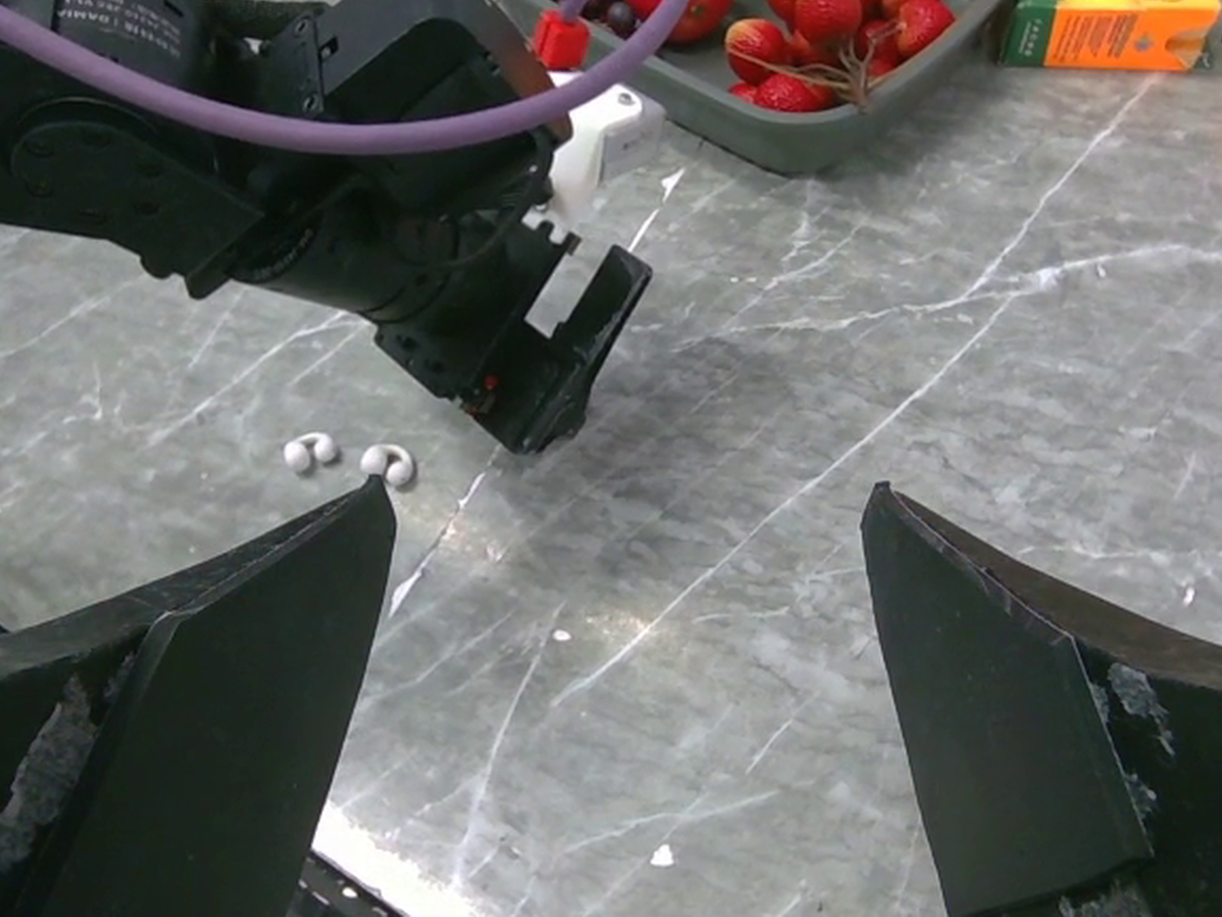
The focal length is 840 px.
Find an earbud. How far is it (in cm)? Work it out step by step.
Location: (386, 460)
Endpoints: (365, 452), (416, 476)
Apparent span = √((416 - 365)² + (476 - 452)²) = 56 px
True span ≈ 3.1 cm
Depth = focal length · true span / apparent span = 840 · 3.1 / 56 = 46.5 cm
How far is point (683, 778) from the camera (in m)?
0.366
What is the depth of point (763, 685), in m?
0.381
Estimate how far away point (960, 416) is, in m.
0.436
